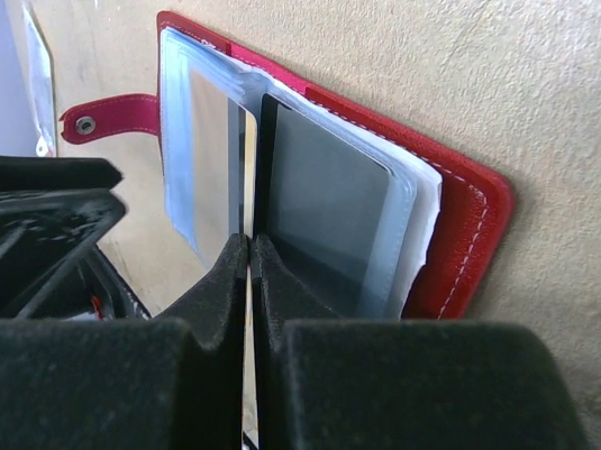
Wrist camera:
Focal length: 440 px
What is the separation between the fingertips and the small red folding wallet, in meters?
0.080 m.
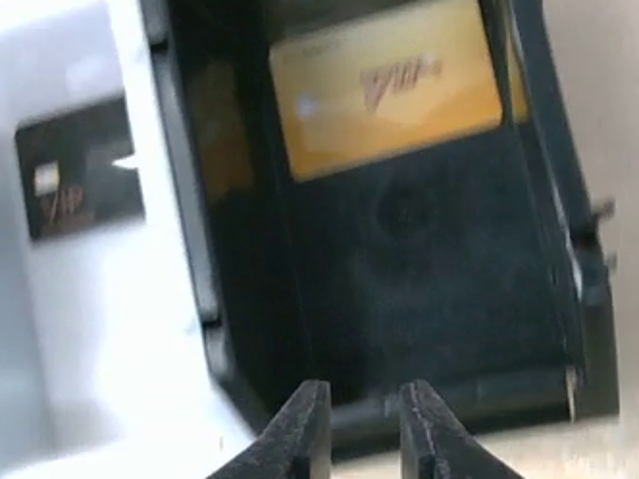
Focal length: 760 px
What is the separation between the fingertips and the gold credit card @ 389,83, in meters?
0.181 m.
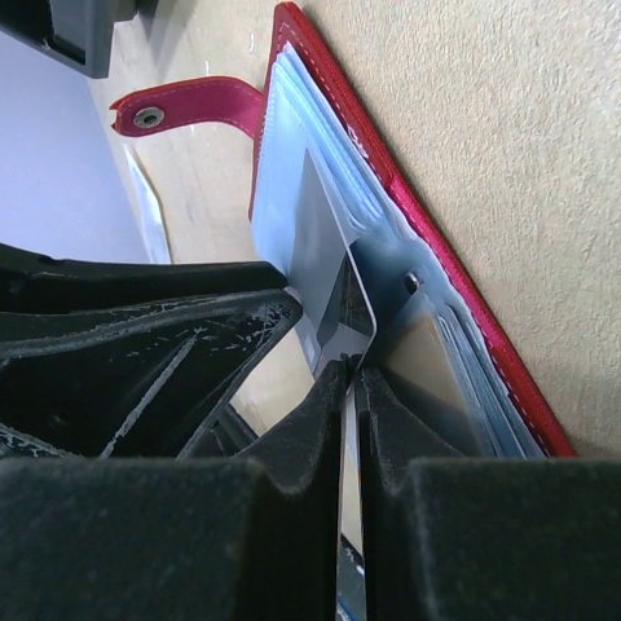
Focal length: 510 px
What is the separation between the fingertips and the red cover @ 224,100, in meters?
0.098 m.
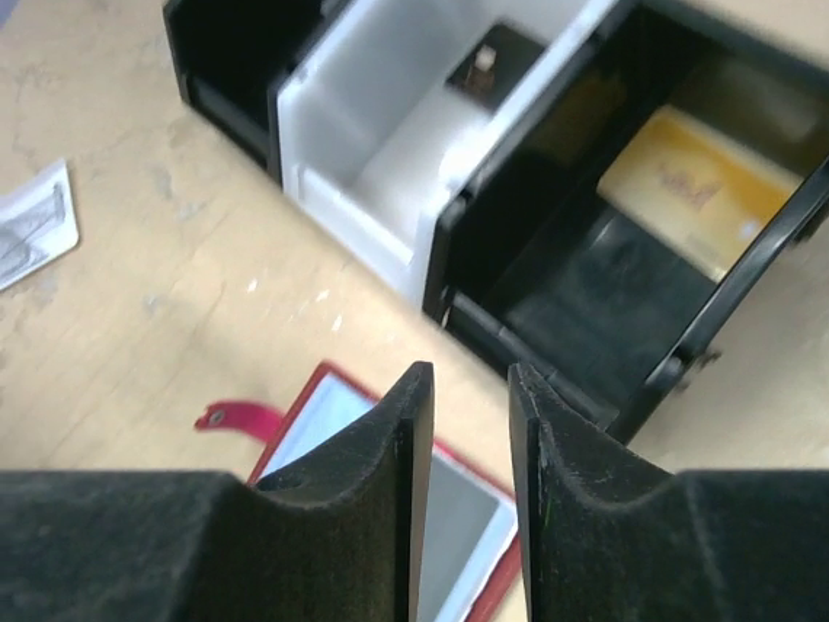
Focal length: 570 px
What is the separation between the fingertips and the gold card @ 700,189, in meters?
0.203 m.
